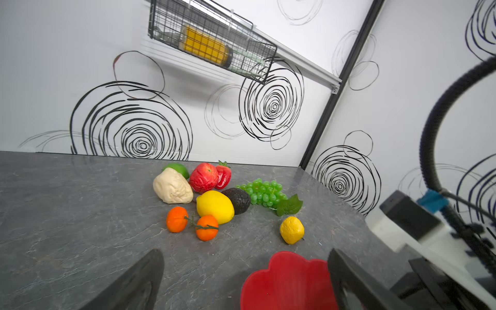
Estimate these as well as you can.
Looking at this photo, what's the depth of the dark avocado? (in metres) Round it. Digits only. -> 0.41
Find which of the glossy red fruit bowl and the large yellow lemon located at 214,204 lies farther from the camera. -> large yellow lemon
What's the end-to-end length of the large yellow lemon located at 214,204? (in metres) Round it. Digits only. -> 0.09
